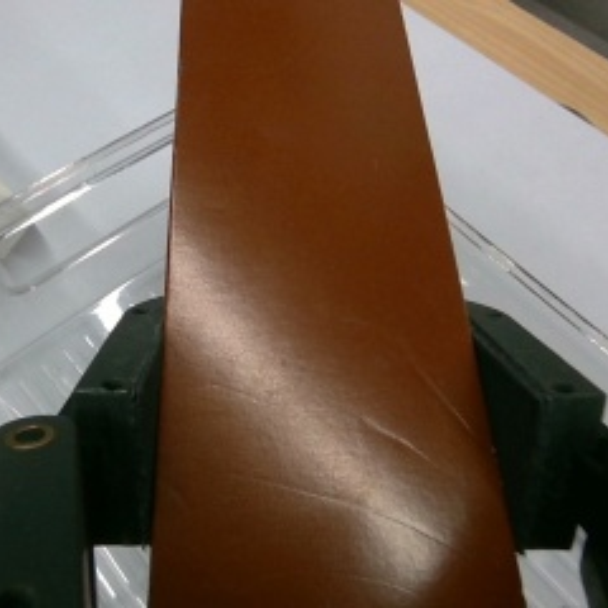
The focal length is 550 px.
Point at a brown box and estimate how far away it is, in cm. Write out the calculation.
Pixel: (310, 315)
Edge pixels: (168, 304), (464, 304)
Span in pixels = 464 - 168 = 296 px
Real span ≈ 4.6 cm
Distance = focal length · real span / span in pixels = 550 · 4.6 / 296 = 8.5 cm
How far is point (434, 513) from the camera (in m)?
0.071
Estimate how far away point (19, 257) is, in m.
0.245
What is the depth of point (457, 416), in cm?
7.8
